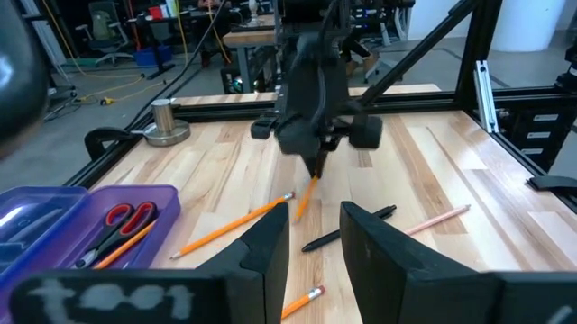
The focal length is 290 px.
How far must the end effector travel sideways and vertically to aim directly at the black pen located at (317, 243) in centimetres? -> 2.2 cm right, 15.5 cm down
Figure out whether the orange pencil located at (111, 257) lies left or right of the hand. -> left
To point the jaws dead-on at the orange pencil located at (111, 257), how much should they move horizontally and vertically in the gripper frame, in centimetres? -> 23.0 cm left, 17.3 cm down
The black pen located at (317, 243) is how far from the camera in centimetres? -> ~35.4 cm
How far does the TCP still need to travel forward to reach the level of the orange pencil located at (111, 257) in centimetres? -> ~19.7 cm
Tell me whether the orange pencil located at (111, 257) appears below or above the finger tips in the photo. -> below
